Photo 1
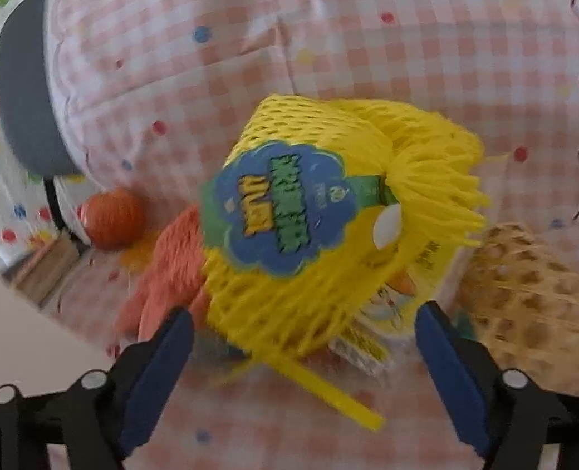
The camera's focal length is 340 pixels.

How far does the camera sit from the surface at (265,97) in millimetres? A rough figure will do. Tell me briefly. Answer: It's 274 millimeters away.
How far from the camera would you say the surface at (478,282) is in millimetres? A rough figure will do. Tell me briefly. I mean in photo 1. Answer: 185 millimeters.
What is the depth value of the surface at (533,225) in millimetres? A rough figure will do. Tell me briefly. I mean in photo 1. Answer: Close to 277 millimeters.
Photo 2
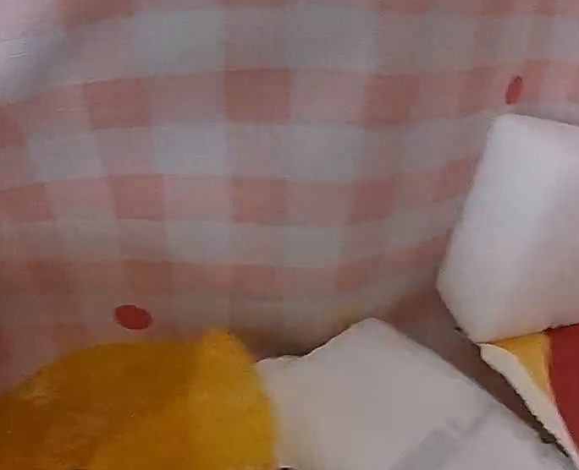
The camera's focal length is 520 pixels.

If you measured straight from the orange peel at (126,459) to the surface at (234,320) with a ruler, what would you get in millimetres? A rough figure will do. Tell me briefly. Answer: That's roughly 56 millimeters.
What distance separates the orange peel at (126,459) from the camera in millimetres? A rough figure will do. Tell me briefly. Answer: About 121 millimeters.
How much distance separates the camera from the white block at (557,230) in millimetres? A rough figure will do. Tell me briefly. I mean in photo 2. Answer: Looks like 145 millimeters.
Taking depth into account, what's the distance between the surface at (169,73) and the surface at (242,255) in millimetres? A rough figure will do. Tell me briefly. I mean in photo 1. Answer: Close to 209 millimeters.
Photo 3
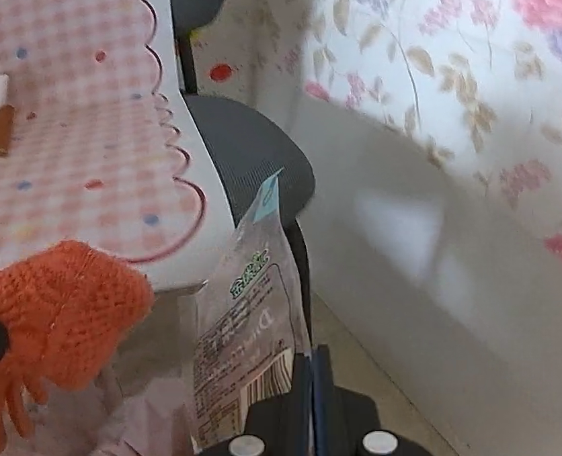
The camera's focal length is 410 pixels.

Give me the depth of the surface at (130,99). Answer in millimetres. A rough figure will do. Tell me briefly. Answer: Somewhere near 535 millimeters.
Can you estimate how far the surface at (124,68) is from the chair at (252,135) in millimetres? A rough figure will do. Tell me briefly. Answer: 266 millimeters
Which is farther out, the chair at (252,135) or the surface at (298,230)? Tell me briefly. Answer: That's the chair at (252,135).
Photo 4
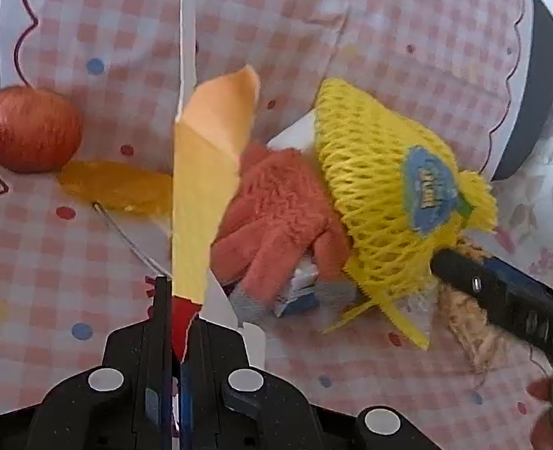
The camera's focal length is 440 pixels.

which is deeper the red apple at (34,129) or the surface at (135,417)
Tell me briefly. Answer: I think the red apple at (34,129).
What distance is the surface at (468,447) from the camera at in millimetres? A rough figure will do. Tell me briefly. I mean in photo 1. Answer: Its depth is about 150 millimeters.
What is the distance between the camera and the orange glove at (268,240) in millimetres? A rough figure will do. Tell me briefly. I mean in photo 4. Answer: It's about 280 millimeters away.
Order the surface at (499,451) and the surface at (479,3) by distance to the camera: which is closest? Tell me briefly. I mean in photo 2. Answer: The surface at (479,3), I think.
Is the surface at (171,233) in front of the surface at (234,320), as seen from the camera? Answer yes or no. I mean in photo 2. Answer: Yes.
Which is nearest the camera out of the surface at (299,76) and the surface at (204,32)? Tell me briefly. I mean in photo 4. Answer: The surface at (204,32) is nearer the lens.
